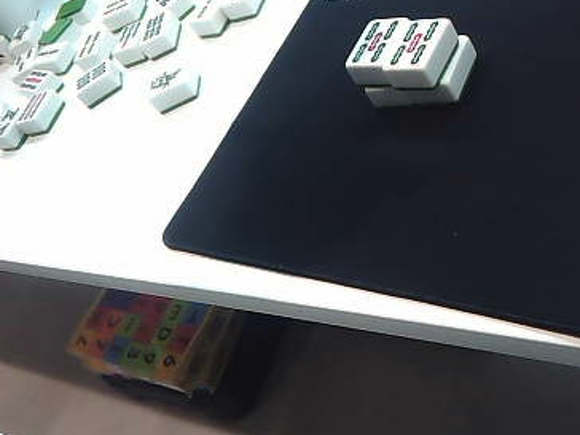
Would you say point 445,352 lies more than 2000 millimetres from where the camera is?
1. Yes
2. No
2.
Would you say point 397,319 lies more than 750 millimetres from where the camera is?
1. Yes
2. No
2.
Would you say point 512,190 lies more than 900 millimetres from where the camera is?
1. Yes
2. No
2.
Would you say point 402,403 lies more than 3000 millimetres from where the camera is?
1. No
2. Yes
1.
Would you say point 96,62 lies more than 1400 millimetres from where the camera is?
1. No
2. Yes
1.
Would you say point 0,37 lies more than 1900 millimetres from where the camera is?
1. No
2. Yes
1.
